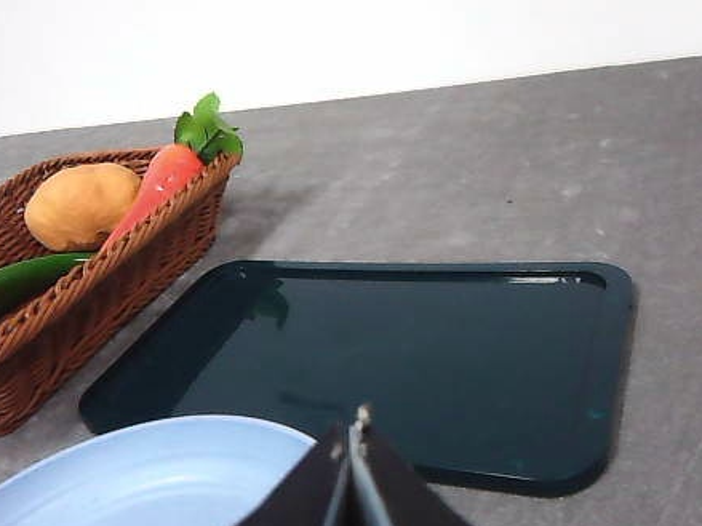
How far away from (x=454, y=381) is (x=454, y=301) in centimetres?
6.9

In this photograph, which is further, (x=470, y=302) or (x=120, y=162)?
(x=120, y=162)

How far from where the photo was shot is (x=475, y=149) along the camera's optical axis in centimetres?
59.3

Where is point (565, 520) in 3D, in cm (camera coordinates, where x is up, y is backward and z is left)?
(-9.4, -25.8, -7.8)

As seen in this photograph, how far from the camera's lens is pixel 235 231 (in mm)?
554

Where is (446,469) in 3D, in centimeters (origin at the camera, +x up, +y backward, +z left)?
(-8.2, -28.3, -3.8)

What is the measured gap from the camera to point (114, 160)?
22.25 inches

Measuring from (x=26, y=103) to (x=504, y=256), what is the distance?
76.0 cm

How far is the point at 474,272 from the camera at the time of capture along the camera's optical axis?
1.357ft

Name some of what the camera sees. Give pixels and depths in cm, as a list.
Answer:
- blue plate (114, 520): 30.9 cm
- dark-green square tray (386, 360): 36.1 cm

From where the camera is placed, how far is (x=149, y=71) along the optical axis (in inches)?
34.28

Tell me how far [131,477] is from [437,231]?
0.253 meters

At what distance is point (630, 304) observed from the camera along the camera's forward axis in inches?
13.88

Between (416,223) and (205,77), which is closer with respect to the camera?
(416,223)

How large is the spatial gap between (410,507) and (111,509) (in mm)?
259

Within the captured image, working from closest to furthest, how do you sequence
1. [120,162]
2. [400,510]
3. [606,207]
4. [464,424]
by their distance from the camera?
[400,510]
[464,424]
[606,207]
[120,162]

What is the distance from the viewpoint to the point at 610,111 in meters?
0.598

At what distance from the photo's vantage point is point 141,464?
31.9 cm
